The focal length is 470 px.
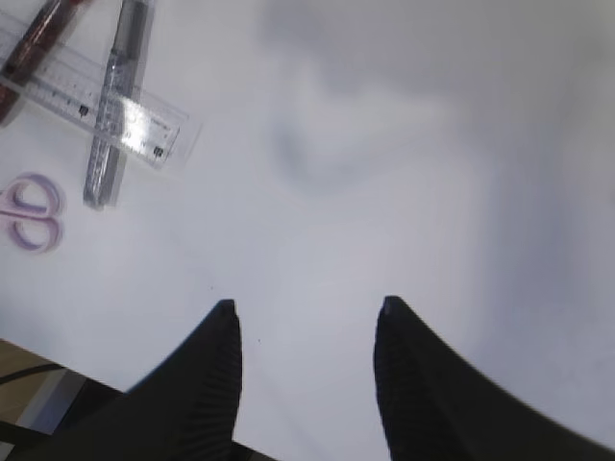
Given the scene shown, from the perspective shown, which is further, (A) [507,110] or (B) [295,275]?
(B) [295,275]

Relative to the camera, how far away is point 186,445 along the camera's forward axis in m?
0.07

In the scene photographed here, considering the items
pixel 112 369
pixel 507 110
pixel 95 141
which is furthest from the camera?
pixel 112 369

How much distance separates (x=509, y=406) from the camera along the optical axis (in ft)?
0.24

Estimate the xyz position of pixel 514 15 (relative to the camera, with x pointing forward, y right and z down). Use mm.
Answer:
(254, 109, -104)

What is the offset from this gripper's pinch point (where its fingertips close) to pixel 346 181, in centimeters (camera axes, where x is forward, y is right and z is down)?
(16.3, 2.3, -4.3)

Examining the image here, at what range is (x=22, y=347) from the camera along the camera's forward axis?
0.35 meters

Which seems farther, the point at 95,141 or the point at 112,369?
the point at 112,369

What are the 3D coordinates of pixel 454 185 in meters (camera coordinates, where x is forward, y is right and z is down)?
(0.276, 0.084, -0.015)

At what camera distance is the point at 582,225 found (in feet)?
0.89

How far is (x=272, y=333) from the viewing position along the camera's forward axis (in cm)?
31.2

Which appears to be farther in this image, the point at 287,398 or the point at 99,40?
the point at 287,398

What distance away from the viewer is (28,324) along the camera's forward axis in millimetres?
340

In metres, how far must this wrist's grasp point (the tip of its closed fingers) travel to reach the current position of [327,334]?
0.19

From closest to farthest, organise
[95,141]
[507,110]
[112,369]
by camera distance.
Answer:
1. [507,110]
2. [95,141]
3. [112,369]

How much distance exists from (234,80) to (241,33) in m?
0.03

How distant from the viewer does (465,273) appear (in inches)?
11.26

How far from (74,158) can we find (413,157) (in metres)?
0.21

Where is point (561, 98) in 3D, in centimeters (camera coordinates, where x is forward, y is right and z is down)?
(25.9, 13.7, -6.1)

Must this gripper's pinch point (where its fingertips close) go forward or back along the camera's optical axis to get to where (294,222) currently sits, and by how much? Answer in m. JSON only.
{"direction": "forward", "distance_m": 0.173}

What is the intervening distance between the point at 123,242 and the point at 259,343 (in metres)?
0.11

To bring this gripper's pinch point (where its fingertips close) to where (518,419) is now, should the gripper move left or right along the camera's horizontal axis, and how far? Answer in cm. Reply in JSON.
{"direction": "right", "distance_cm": 3.1}

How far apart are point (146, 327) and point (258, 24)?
211 millimetres

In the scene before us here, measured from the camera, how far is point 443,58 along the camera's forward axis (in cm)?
26.3

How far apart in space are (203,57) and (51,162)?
0.12 m

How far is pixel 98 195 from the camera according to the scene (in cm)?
30.5

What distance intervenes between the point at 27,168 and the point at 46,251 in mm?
57
